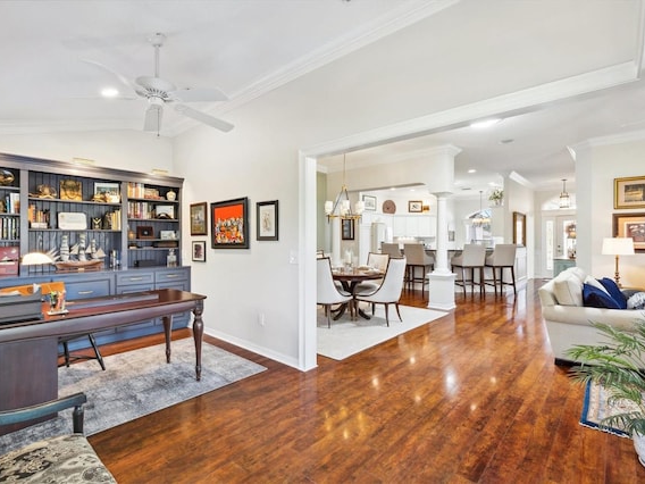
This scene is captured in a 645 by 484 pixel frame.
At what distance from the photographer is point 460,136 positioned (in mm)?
5371

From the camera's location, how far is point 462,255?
7680 mm

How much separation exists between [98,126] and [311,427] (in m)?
4.44

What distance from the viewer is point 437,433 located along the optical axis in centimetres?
229

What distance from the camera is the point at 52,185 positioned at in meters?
4.28

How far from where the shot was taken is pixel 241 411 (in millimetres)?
2582

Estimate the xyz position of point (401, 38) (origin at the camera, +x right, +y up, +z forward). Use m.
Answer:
(0.62, 1.59, 2.72)

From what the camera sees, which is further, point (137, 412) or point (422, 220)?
point (422, 220)

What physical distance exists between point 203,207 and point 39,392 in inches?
108

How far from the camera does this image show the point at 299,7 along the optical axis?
2.51 meters

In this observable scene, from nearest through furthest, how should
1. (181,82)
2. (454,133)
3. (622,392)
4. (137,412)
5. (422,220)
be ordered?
1. (622,392)
2. (137,412)
3. (181,82)
4. (454,133)
5. (422,220)

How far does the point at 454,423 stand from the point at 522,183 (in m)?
8.60

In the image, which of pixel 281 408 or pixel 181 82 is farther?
pixel 181 82

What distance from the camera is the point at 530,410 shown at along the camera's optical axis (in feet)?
8.45

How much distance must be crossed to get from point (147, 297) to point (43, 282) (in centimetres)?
165

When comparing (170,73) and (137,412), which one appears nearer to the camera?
(137,412)

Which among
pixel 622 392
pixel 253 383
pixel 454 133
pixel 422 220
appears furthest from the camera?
pixel 422 220

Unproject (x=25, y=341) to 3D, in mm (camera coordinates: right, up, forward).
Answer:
(-1984, -664, 2340)

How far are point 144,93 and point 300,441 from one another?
268 centimetres

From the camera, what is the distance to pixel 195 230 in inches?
192

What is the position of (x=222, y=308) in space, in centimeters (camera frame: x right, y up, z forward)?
(-128, -85, 445)

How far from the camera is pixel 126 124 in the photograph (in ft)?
15.2

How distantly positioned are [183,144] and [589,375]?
5181 millimetres
